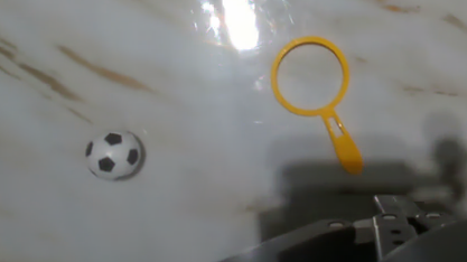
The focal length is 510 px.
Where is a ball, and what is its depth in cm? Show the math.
Location: (113, 151)
Edge pixels: (107, 132), (121, 178)
Size in the image = sqrt((121 - 107)^2 + (178 - 132)^2) = 48 px
Real size ≈ 3.3 cm
Distance from the camera = focal length * real size / size in the image = 510 * 3.3 / 48 = 35.1 cm
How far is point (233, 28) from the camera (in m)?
0.378
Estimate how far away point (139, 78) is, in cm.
37.2
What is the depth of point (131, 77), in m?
0.372
